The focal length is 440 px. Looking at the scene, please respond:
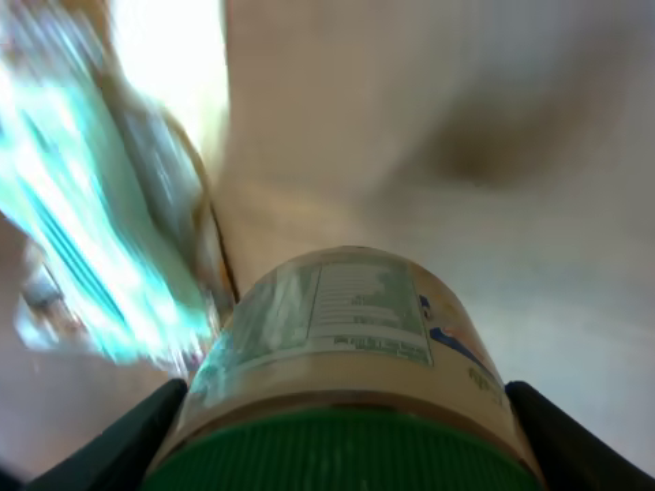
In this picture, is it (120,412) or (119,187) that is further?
(120,412)

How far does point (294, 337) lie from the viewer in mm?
76

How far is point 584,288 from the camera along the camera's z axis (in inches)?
6.13

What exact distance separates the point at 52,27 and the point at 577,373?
26.1cm

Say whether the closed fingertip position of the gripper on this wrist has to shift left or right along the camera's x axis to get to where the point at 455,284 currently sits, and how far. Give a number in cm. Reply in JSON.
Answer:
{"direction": "right", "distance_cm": 4.6}

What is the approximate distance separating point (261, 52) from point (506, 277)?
134mm

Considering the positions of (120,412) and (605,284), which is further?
(120,412)

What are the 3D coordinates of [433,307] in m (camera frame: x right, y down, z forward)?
(0.022, 0.013, 0.089)

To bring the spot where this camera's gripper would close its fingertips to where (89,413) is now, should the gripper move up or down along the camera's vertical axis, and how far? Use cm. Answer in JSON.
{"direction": "down", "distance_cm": 11.8}

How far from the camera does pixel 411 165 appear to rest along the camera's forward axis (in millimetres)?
170

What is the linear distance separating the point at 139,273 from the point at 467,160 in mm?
141

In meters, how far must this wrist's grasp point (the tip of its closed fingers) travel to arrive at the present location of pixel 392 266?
0.03

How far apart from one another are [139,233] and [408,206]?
0.380 feet

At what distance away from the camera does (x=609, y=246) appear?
0.479 feet

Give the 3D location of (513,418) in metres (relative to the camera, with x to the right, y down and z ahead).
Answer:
(0.033, 0.030, 0.075)

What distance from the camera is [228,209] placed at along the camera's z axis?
226 millimetres

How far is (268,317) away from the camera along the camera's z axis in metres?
0.09

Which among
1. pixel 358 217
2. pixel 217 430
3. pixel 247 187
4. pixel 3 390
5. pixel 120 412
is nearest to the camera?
pixel 217 430

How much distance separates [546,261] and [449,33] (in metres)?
0.09

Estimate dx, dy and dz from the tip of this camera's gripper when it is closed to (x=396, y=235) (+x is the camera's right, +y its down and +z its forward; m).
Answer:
(0.022, -0.039, 0.091)

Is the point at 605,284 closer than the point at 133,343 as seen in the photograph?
Yes

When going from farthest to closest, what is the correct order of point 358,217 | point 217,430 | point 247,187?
point 247,187 > point 358,217 > point 217,430

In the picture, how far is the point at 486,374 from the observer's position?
0.252 ft

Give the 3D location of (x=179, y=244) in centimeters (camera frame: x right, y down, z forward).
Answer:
(-7.0, 0.0, 21.5)

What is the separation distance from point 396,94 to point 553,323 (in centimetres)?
10.7

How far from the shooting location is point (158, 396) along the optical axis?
8.5 cm

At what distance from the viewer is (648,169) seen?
0.13 meters
